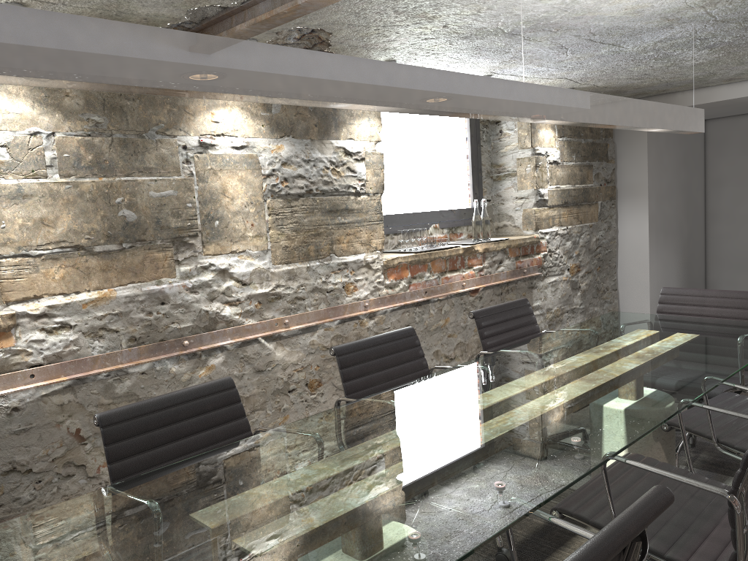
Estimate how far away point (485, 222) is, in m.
4.571
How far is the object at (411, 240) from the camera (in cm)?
415.9
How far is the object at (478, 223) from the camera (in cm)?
454.4
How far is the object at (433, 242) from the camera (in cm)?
431.6
